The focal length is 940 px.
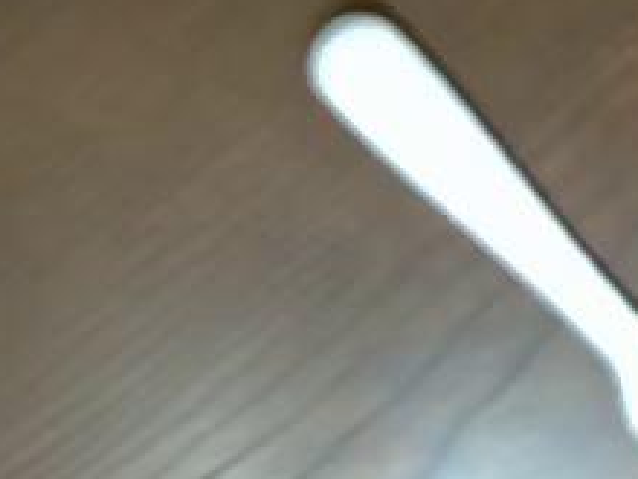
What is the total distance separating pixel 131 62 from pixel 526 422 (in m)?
0.132

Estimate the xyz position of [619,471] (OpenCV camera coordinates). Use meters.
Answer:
(0.078, 0.060, 0.240)

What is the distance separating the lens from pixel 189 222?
0.233 meters

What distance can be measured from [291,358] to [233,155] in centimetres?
5.3

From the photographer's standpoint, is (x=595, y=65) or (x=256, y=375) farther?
(x=256, y=375)

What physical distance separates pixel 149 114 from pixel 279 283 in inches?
2.03

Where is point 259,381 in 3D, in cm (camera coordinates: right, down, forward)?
(-1.5, 3.7, 24.1)

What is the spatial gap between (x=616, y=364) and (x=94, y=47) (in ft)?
0.484

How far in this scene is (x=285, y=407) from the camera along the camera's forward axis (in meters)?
0.242

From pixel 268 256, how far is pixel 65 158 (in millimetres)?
55

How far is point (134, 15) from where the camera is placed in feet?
0.730

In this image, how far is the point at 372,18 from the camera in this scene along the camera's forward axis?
0.713ft

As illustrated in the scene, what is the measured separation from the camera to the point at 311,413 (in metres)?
0.242

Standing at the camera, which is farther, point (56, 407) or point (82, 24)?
point (56, 407)

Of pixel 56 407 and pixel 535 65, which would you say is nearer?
pixel 535 65

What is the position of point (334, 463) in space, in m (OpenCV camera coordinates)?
(0.004, 0.059, 0.245)

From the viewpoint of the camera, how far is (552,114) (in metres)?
0.221

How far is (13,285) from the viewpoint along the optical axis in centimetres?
24.0

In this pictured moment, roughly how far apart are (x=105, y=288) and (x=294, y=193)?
0.054 m

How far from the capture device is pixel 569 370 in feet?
0.770

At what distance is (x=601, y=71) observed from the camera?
0.715ft
